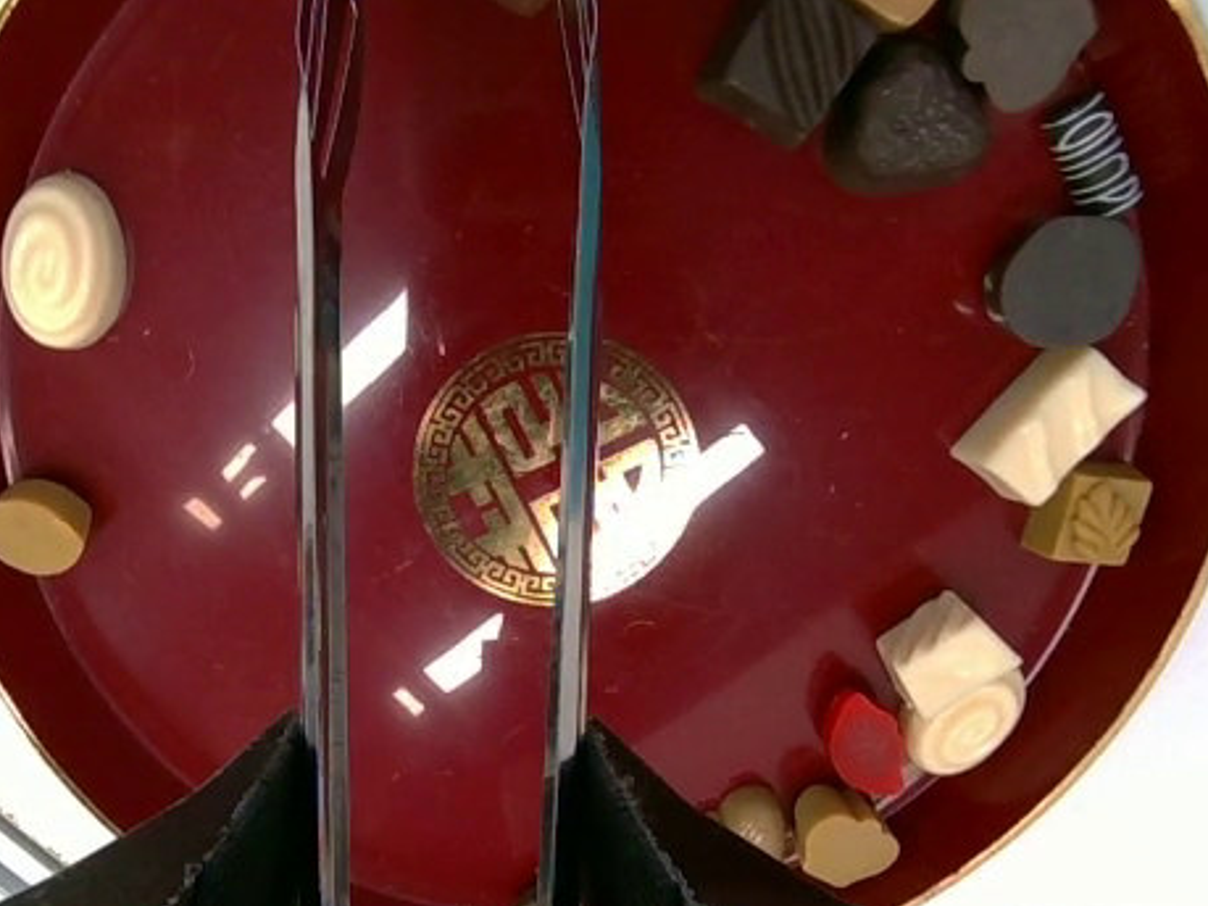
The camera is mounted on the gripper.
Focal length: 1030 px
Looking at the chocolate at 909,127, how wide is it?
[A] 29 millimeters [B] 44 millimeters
A
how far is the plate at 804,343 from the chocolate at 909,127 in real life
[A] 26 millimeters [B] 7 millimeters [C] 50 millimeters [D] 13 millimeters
C
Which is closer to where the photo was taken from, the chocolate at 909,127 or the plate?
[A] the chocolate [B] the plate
A
